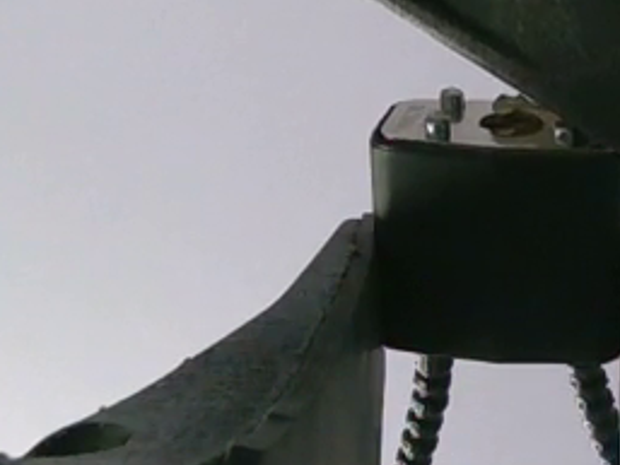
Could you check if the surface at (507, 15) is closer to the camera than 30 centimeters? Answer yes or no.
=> Yes.
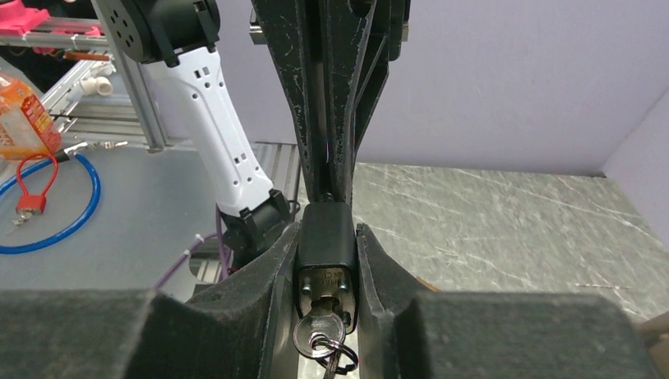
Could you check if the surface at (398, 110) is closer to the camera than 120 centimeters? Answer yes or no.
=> Yes.
